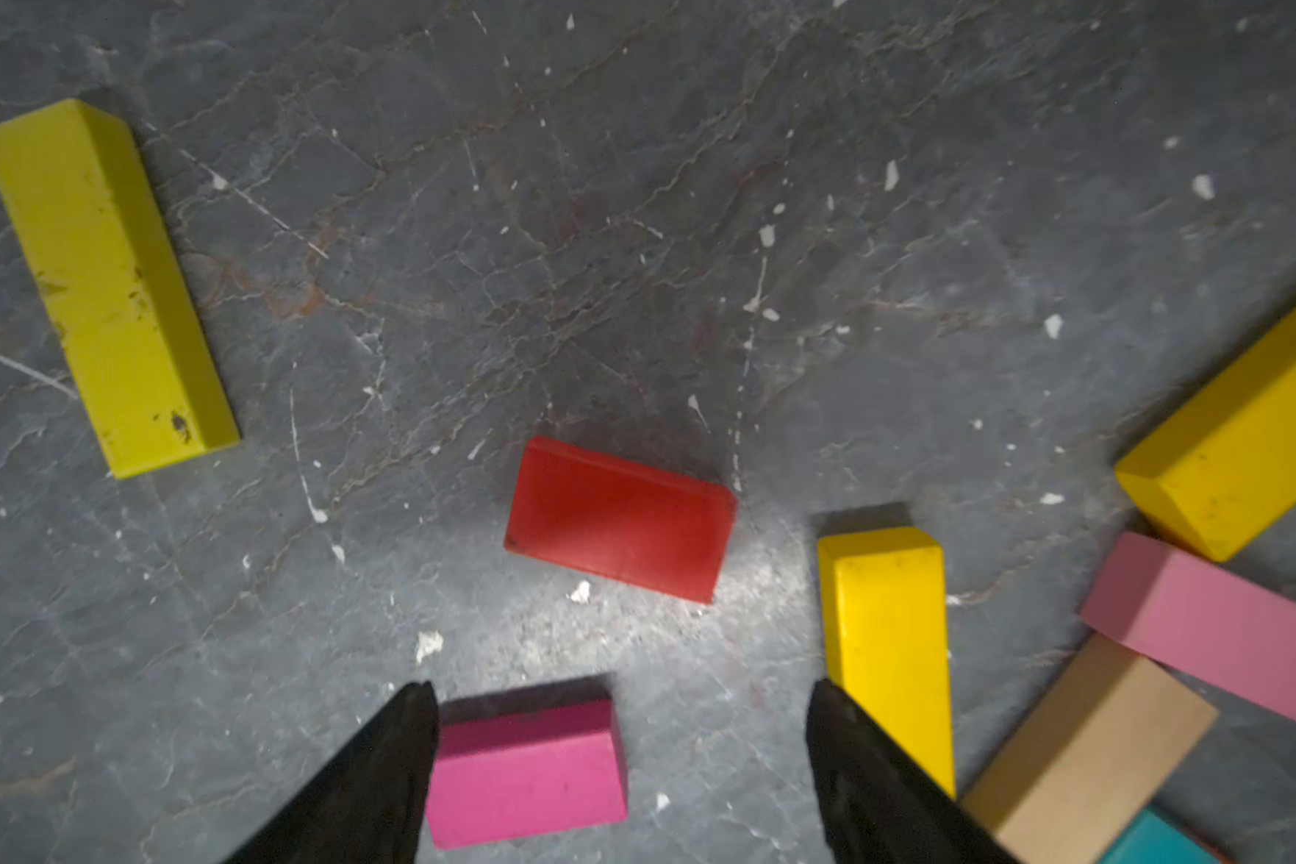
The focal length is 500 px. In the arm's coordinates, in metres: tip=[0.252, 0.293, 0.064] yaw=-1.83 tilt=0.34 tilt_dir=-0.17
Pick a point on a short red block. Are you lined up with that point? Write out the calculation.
Short red block: at (627, 522)
Spot straight below the gripper: (641, 596)
Offset right in the image ≈ -0.004 m
Offset up in the image ≈ 0.020 m
Image right, in the arm's axes = (cos(yaw), sin(yaw)) = (cos(-1.83), sin(-1.83)) = (-0.256, -0.967)
Image up, in the arm's axes = (-sin(yaw), cos(yaw)) = (0.967, -0.256)
Move = offset right · image right + offset up · image up = -0.004 · (-0.256, -0.967) + 0.020 · (0.967, -0.256) = (0.020, -0.001) m
Target = tip + move = (0.252, 0.293) + (0.020, -0.001) = (0.272, 0.292) m
Distance to move = √(0.020² + (-0.001)²) = 0.02002 m
Lined up (within 0.02 m)? 0.02002 ≥ 0.02, so no
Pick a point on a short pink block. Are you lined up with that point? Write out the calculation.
Short pink block: at (1166, 601)
Spot straight below the gripper: (641, 596)
Offset right in the image ≈ 0.145 m
Offset up in the image ≈ 0.000 m
Image right, in the arm's axes = (cos(yaw), sin(yaw)) = (cos(-1.83), sin(-1.83)) = (-0.256, -0.967)
Image up, in the arm's axes = (-sin(yaw), cos(yaw)) = (0.967, -0.256)
Move = offset right · image right + offset up · image up = 0.145 · (-0.256, -0.967) + 0.000 · (0.967, -0.256) = (-0.037, -0.140) m
Target = tip + move = (0.252, 0.293) + (-0.037, -0.140) = (0.215, 0.153) m
Distance to move = √((-0.037)² + (-0.140)²) = 0.145 m
Lined up (within 0.02 m)? 0.145 ≥ 0.02, so no
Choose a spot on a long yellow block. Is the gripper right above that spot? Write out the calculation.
Long yellow block: at (63, 157)
Spot straight below the gripper: (641, 596)
Offset right in the image ≈ -0.148 m
Offset up in the image ≈ 0.108 m
Image right, in the arm's axes = (cos(yaw), sin(yaw)) = (cos(-1.83), sin(-1.83)) = (-0.256, -0.967)
Image up, in the arm's axes = (-sin(yaw), cos(yaw)) = (0.967, -0.256)
Move = offset right · image right + offset up · image up = -0.148 · (-0.256, -0.967) + 0.108 · (0.967, -0.256) = (0.142, 0.115) m
Target = tip + move = (0.252, 0.293) + (0.142, 0.115) = (0.394, 0.408) m
Distance to move = √(0.142² + 0.115²) = 0.183 m
Lined up (within 0.02 m)? 0.183 ≥ 0.02, so no
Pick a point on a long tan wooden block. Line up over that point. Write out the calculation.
Long tan wooden block: at (1078, 770)
Spot straight below the gripper: (641, 596)
Offset right in the image ≈ 0.128 m
Offset up in the image ≈ -0.049 m
Image right, in the arm's axes = (cos(yaw), sin(yaw)) = (cos(-1.83), sin(-1.83)) = (-0.256, -0.967)
Image up, in the arm's axes = (-sin(yaw), cos(yaw)) = (0.967, -0.256)
Move = offset right · image right + offset up · image up = 0.128 · (-0.256, -0.967) + (-0.049) · (0.967, -0.256) = (-0.080, -0.111) m
Target = tip + move = (0.252, 0.293) + (-0.080, -0.111) = (0.172, 0.182) m
Distance to move = √((-0.080)² + (-0.111)²) = 0.137 m
Already lined up (within 0.02 m)? 0.137 ≥ 0.02, so no
